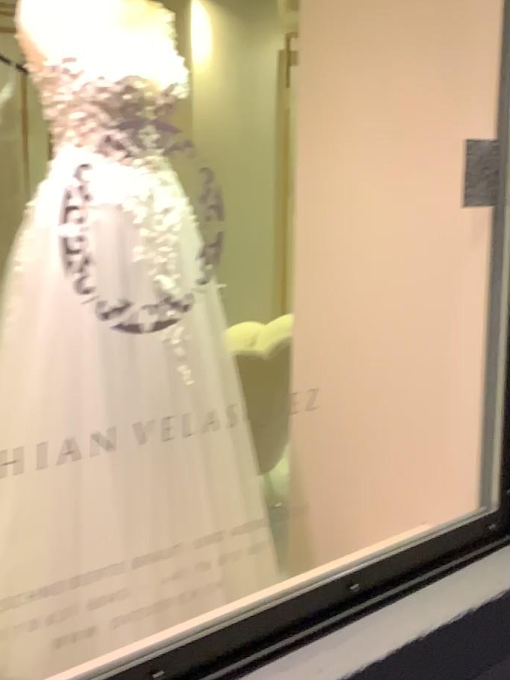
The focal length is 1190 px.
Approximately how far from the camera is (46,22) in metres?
2.56

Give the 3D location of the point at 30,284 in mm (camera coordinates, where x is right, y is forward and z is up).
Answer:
(-489, 2642, 122)

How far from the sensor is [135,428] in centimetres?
263

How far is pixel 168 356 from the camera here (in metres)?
2.39

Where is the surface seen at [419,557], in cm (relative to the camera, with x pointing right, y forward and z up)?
(36, 258, -48)

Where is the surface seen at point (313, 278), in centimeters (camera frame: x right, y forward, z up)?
(16, 317, 16)

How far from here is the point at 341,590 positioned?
7.89ft

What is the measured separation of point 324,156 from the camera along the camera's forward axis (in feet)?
10.1

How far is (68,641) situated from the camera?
2725 millimetres

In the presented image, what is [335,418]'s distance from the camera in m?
3.13

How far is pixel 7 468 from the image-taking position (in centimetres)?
262

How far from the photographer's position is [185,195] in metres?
1.97
